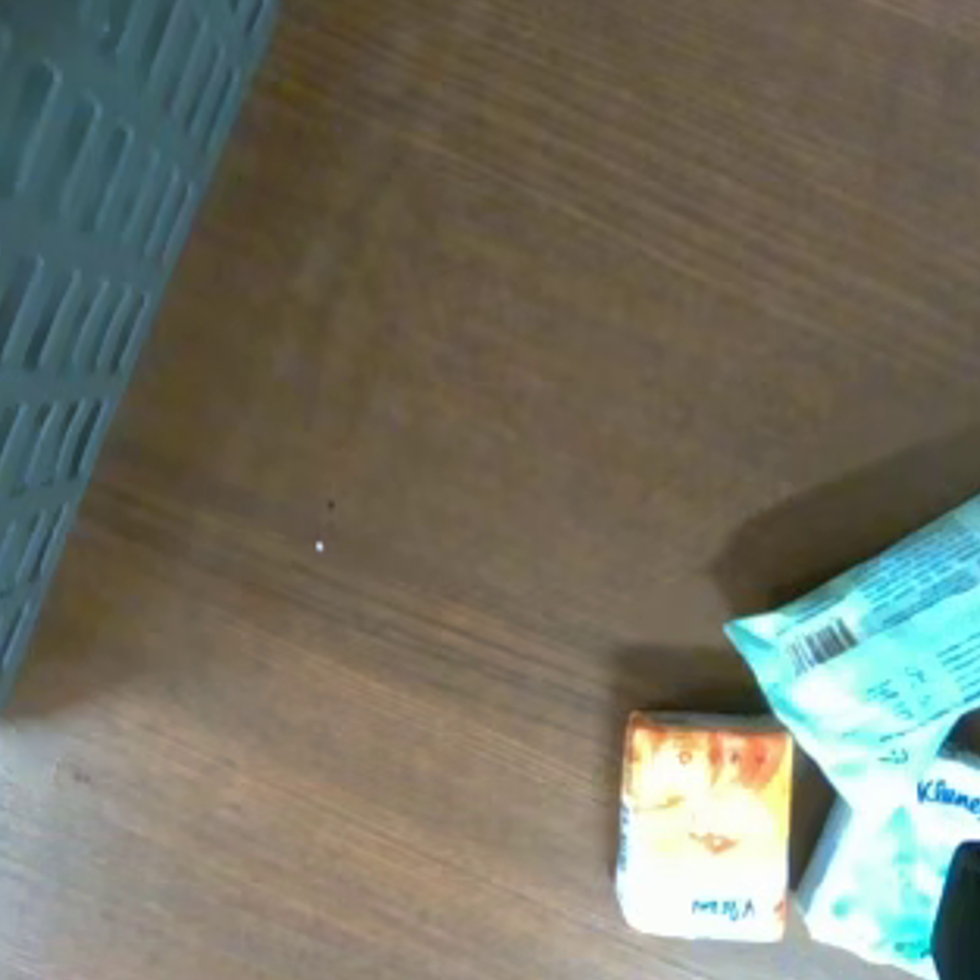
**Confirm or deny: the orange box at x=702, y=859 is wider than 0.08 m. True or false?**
false

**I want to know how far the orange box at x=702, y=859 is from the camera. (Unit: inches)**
about 13.7 in

